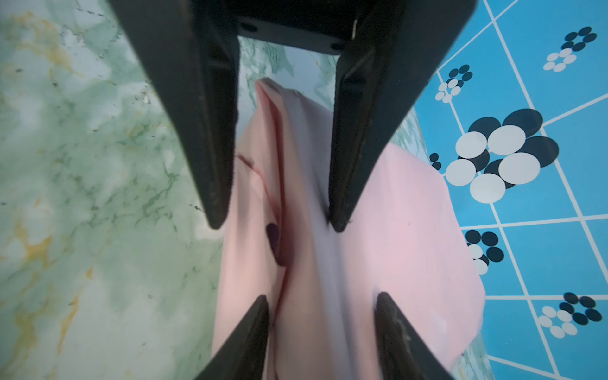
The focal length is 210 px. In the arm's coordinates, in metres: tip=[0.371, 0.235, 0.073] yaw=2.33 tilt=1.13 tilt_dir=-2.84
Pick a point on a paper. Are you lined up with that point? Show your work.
Paper: at (395, 230)
Going straight down, the gripper lands at: (317, 307)
Offset right in the picture ≈ 0.051 m
Offset up in the picture ≈ 0.040 m
Picture right, in the arm's axes = (cos(yaw), sin(yaw)) = (cos(2.33), sin(2.33)) = (-0.688, 0.725)
Picture up, in the arm's axes = (-sin(yaw), cos(yaw)) = (-0.725, -0.688)
Move = offset right × picture right + offset up × picture up = 0.051 × (-0.688, 0.725) + 0.040 × (-0.725, -0.688) = (-0.064, 0.009) m
Target = tip + move = (0.371, 0.235) + (-0.064, 0.009) = (0.307, 0.244) m
Distance to move = √((-0.064)² + 0.009²) = 0.065 m
Lined up (within 0.02 m)? 0.065 ≥ 0.02, so no
